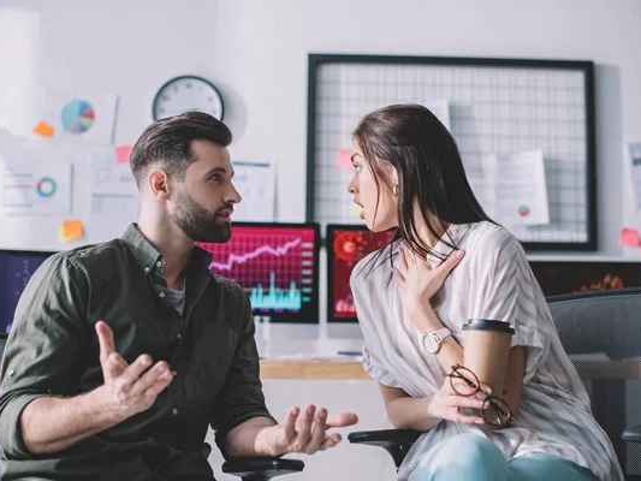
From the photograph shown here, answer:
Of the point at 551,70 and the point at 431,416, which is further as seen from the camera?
the point at 551,70

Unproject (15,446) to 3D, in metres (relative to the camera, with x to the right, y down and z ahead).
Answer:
(-0.48, 0.32, 1.26)

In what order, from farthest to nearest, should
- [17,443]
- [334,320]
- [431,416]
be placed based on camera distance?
[334,320] → [431,416] → [17,443]

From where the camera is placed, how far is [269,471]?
1.31 m

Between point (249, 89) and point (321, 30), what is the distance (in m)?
0.34

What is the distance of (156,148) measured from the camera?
1.57m

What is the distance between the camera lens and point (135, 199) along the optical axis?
113 inches

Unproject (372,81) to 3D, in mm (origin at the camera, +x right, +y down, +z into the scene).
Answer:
(188, -581, 2929)

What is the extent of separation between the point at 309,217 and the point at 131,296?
59.1 inches

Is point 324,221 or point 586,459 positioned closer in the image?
point 586,459

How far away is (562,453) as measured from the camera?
135cm

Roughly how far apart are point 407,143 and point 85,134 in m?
1.66

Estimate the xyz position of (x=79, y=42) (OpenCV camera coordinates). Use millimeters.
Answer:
(-866, -713, 2890)

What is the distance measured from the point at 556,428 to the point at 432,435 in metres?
0.23

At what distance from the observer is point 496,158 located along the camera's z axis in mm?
2917

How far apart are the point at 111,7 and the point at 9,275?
1.05 meters

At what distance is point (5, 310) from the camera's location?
2.52 m

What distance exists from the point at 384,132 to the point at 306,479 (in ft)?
5.58

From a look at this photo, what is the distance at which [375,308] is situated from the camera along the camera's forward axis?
1.63 metres

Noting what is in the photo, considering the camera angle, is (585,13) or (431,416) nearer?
(431,416)

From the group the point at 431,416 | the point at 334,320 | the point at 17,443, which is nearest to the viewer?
the point at 17,443

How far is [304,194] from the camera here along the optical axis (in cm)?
289

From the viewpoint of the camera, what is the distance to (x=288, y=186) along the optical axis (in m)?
2.89
